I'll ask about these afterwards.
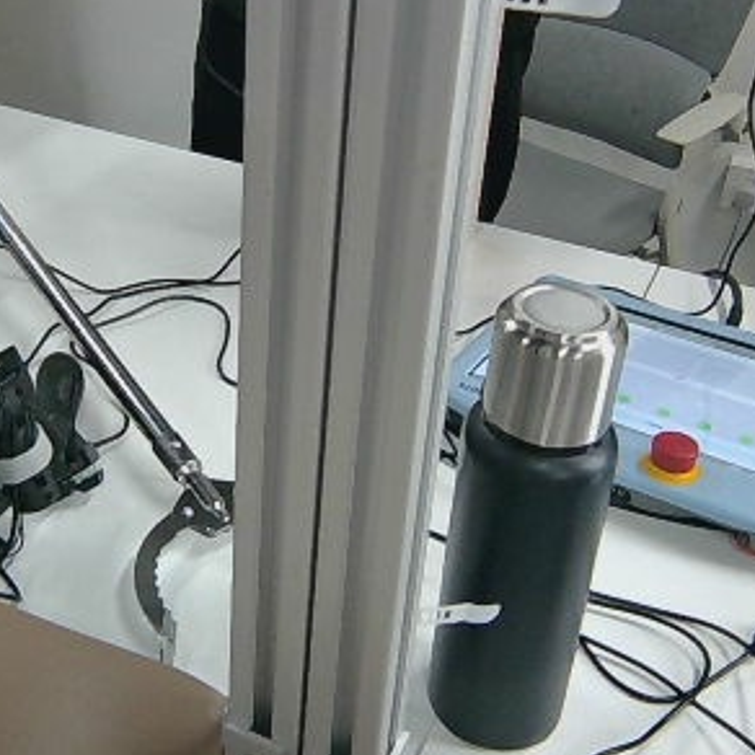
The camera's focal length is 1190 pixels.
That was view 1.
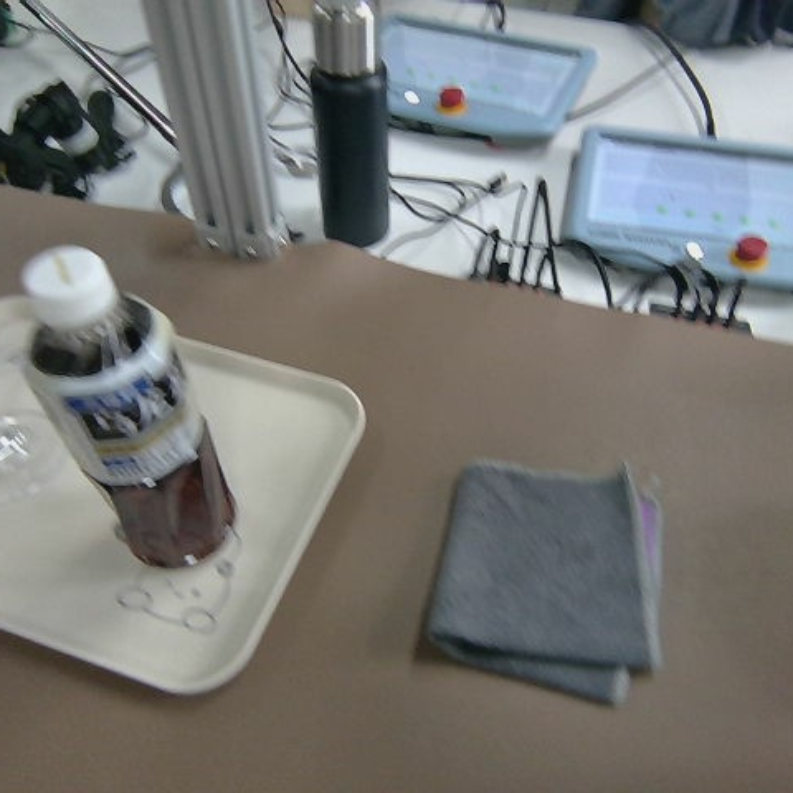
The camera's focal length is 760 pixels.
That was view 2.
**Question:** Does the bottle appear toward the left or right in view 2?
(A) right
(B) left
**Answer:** B

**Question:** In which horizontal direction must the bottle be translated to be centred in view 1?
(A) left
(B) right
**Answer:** A

